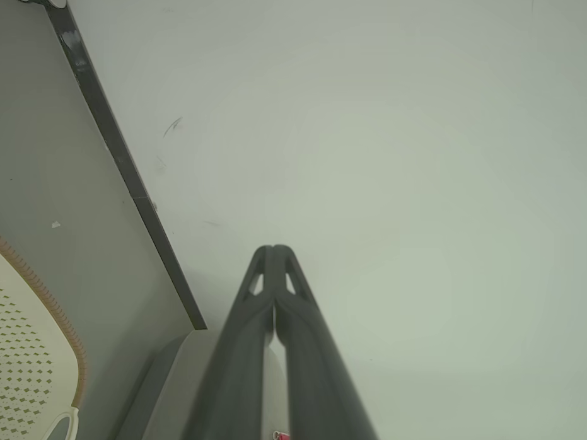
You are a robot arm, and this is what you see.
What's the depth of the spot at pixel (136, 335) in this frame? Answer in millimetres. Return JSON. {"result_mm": 760}
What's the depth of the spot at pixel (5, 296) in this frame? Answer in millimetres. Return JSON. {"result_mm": 350}
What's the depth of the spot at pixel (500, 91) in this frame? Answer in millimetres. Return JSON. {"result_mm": 529}
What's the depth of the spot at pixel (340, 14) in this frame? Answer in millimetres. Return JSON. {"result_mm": 525}
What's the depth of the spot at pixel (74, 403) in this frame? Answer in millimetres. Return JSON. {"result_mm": 360}
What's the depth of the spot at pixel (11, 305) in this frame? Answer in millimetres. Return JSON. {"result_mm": 358}
